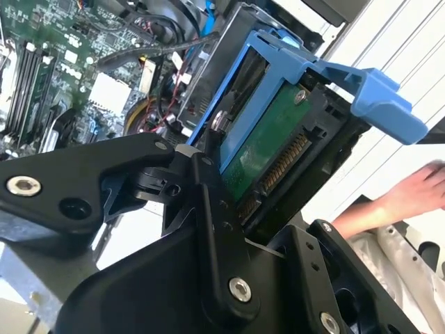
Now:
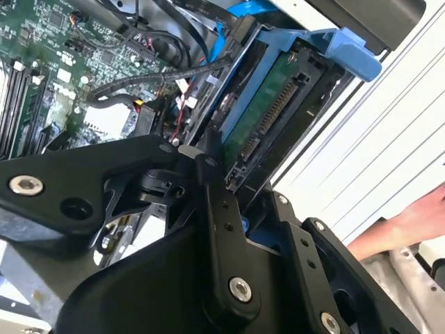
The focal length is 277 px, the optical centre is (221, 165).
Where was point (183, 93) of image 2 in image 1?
[178, 70]
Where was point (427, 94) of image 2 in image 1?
[402, 74]
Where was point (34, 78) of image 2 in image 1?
[44, 58]
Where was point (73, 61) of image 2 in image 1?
[79, 43]
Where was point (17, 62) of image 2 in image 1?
[29, 44]
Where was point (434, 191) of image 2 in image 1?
[418, 171]
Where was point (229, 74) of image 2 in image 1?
[216, 46]
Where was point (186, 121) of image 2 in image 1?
[181, 94]
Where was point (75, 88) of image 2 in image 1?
[81, 68]
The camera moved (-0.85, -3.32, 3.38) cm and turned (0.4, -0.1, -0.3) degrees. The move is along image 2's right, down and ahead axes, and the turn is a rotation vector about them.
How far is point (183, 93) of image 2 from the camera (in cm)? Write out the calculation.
Match in image 1: (178, 70)
Lens distortion: small
Without the rotation = (178, 70) rotated by (-0.4, 0.1, 0.3) degrees = (179, 72)
Shift in y = 72 - 93 = -21 px
Pixels from centre = 72 - 165 = -93 px
Depth = (focal length * move down - pixels from centre * move ahead) / shift = (277 * (-3.32) - (-93) * 3.38) / (-21) = (-919.64 - (-314.34)) / (-21) = -605.3 / (-21) = 28.8 cm
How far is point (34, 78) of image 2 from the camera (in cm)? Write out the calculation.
Match in image 1: (44, 58)
Lens distortion: small
Without the rotation = (44, 58) rotated by (-0.4, 0.1, 0.3) degrees = (46, 59)
Shift in y = 59 - 78 = -19 px
Pixels from centre = 59 - 165 = -106 px
Depth = (focal length * move down - pixels from centre * move ahead) / shift = (277 * (-3.32) - (-106) * 3.38) / (-19) = (-919.64 - (-358.28)) / (-19) = -561.36 / (-19) = 29.5 cm
